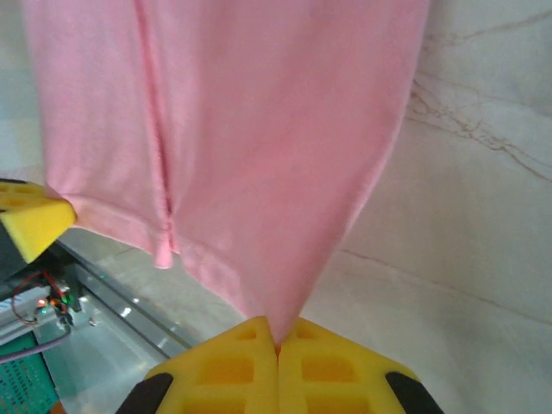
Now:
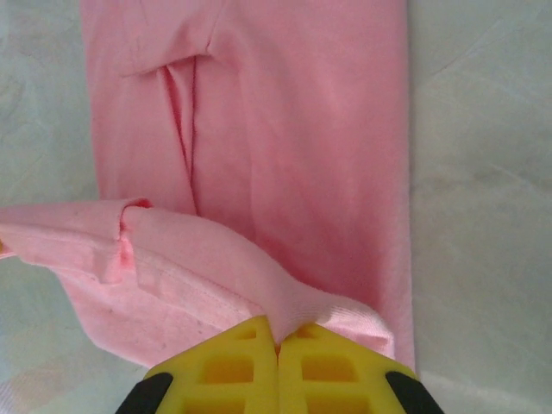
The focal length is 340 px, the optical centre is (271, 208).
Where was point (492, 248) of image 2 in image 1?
out of view
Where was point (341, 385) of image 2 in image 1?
on the gripper
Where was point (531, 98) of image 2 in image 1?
out of view
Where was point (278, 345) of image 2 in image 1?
on the gripper
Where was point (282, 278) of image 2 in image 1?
moved
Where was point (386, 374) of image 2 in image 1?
on the gripper
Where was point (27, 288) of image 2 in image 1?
out of view
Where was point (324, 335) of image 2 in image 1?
on the gripper
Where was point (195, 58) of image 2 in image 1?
out of view
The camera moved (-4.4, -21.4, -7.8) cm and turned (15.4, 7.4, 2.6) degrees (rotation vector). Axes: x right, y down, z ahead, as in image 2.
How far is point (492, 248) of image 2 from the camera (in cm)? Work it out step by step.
Match in image 1: out of view, so can't triangulate
Depth by eye ≈ 12.7 cm
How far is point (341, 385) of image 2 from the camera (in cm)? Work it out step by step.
Match in image 1: it moves with the camera, so can't triangulate
Depth by eye ≈ 5.9 cm
